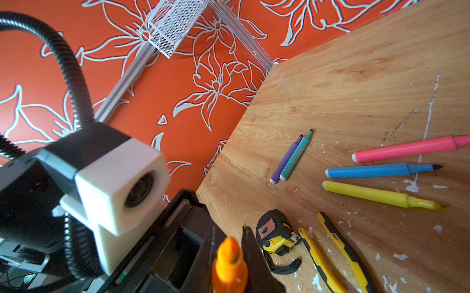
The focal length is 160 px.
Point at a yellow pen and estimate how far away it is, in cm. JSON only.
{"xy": [400, 199], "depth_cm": 19.1}
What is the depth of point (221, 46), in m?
0.704
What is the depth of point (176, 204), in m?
0.140
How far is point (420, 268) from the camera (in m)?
0.163
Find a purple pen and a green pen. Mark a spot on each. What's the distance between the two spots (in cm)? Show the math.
Purple pen: at (275, 178), depth ≈ 36.3 cm
Green pen: at (292, 161), depth ≈ 34.9 cm
Gap in the image plane ≈ 5.1 cm
Depth gap = 36.3 - 34.9 = 1.4 cm
Distance = sqrt(gap in the image plane^2 + depth gap^2) = sqrt(5.1^2 + 1.4^2) = 5.3 cm
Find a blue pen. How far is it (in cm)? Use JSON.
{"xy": [402, 169], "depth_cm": 20.5}
